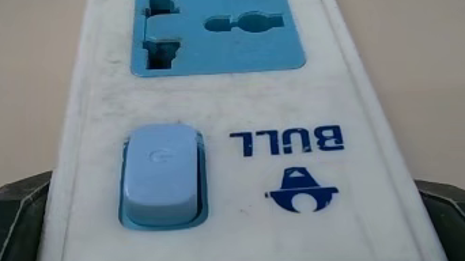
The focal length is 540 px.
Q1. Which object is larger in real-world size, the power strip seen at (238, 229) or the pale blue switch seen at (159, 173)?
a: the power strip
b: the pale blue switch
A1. a

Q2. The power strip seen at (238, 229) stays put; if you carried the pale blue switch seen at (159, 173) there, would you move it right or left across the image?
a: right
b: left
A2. a

